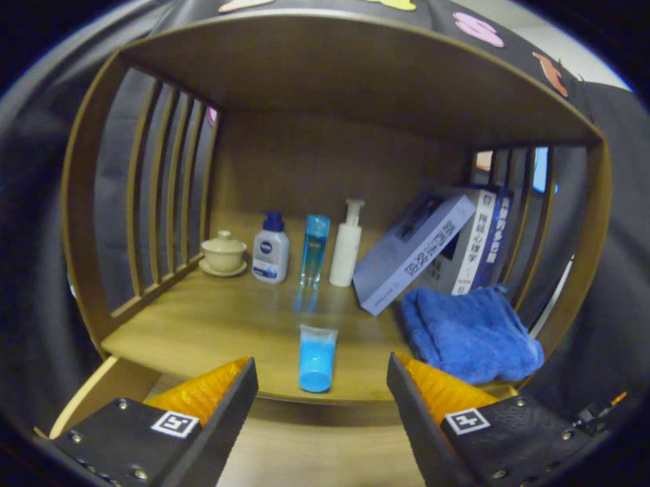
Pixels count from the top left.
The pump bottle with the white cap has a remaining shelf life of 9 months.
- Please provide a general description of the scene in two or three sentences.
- The image shows a wooden shelf unit with slatted sides, holding a lidded cup on a saucer, several bottles, a tube, some books and a folded blue towel. Two gripper fingers with orange inner surfaces and black-and-white markers extend into view from the bottom. Dark fabric surrounds the shelf, and colourful letters are visible above it.
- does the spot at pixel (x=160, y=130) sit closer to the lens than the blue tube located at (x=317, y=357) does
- no
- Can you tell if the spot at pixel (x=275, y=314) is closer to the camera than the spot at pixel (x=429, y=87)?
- no
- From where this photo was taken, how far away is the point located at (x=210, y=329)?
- approx. 27.2 centimetres
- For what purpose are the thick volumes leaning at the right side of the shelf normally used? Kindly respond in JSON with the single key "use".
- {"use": "reading"}
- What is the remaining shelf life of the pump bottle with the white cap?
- 9 months
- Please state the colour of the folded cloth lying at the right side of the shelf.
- The folded cloth is blue.
